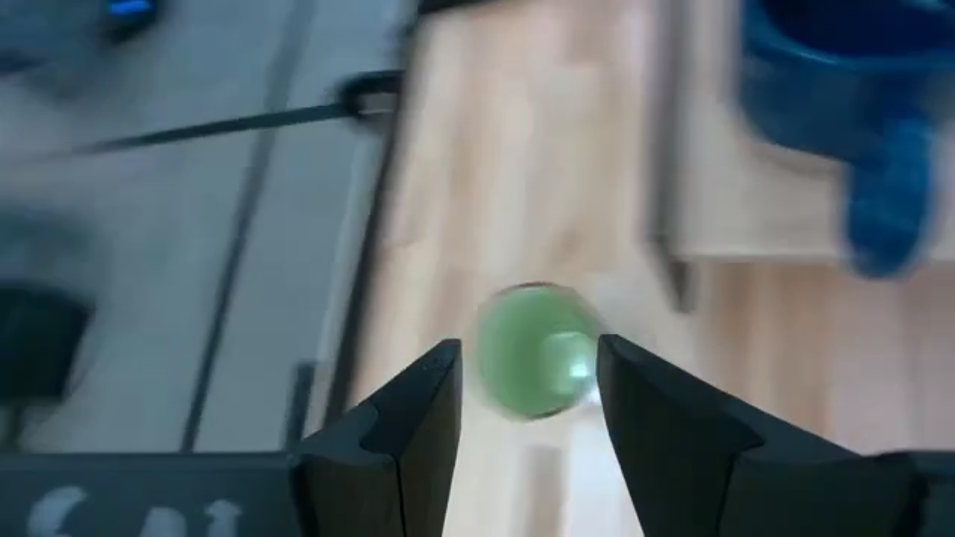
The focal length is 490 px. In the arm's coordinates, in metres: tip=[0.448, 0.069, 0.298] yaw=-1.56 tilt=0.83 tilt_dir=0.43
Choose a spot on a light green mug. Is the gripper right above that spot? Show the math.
Light green mug: pixel (534, 351)
Spot straight below the gripper: (659, 435)
Offset right in the picture ≈ -0.065 m
Offset up in the picture ≈ 0.052 m
Picture right, in the arm's axes = (cos(yaw), sin(yaw)) = (cos(-1.56), sin(-1.56)) = (0.011, -1.000)
Picture up, in the arm's axes = (-sin(yaw), cos(yaw)) = (1.000, 0.011)
Move = offset right × picture right + offset up × picture up = -0.065 × (0.011, -1.000) + 0.052 × (1.000, 0.011) = (0.051, 0.066) m
Target = tip + move = (0.448, 0.069) + (0.051, 0.066) = (0.499, 0.135) m
Distance to move = √(0.051² + 0.066²) = 0.083 m
Lined up (within 0.02 m)? 0.083 ≥ 0.02, so no
